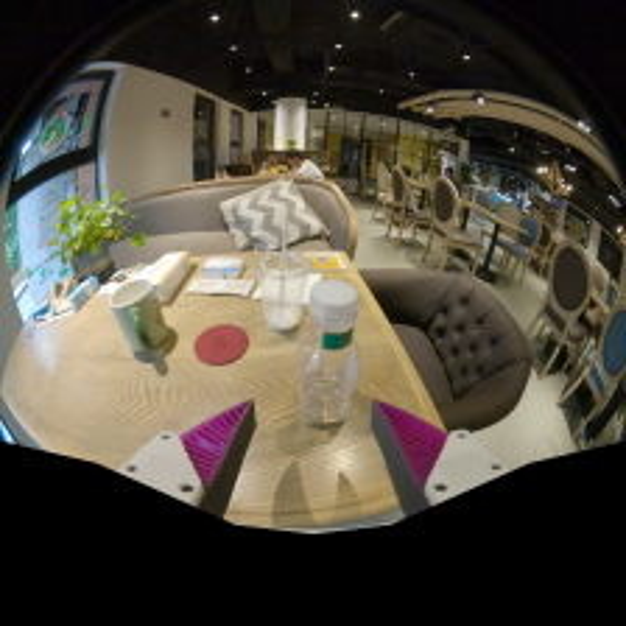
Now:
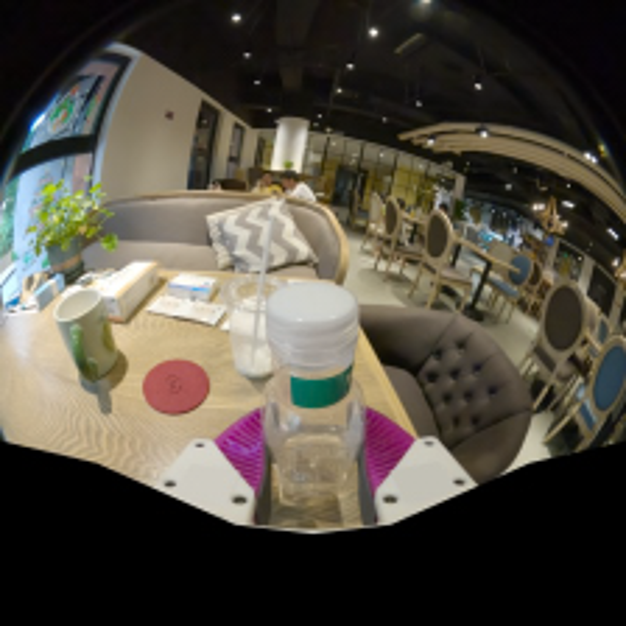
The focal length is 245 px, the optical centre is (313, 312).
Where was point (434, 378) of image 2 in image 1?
[442, 333]
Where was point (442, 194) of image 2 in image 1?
[448, 158]
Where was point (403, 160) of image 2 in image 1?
[406, 128]
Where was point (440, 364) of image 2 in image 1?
[446, 320]
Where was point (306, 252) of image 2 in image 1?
[318, 227]
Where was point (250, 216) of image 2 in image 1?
[261, 199]
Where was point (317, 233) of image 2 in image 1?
[326, 208]
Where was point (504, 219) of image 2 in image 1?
[512, 181]
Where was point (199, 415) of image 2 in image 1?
[243, 362]
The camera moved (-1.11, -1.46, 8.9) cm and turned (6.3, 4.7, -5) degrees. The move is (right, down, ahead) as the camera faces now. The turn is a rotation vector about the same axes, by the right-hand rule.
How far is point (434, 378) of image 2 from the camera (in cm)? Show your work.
Same point in image 1: (442, 333)
Lens distortion: too large to triangulate
Depth ≈ 67.1 cm
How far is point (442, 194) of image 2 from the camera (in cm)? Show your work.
Same point in image 1: (448, 158)
Lens distortion: too large to triangulate
Depth ≈ 544.9 cm
